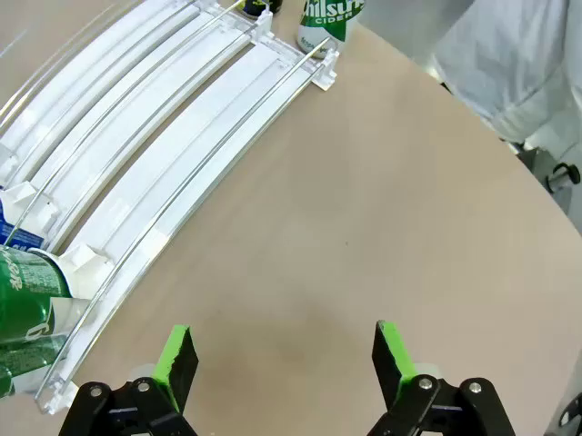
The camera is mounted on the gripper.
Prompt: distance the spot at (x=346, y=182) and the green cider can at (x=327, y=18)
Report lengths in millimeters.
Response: I get 148 millimeters.

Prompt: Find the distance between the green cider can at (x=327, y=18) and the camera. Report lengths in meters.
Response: About 0.250 meters from the camera.

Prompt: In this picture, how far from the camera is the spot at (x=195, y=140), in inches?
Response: Looks like 10.2 inches.

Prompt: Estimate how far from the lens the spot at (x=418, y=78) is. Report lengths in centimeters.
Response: The camera is 31.9 centimeters from the spot at (x=418, y=78).

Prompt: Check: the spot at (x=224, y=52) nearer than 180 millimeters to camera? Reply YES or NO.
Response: NO

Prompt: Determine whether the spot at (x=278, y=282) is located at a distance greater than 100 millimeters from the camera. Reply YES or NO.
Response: YES

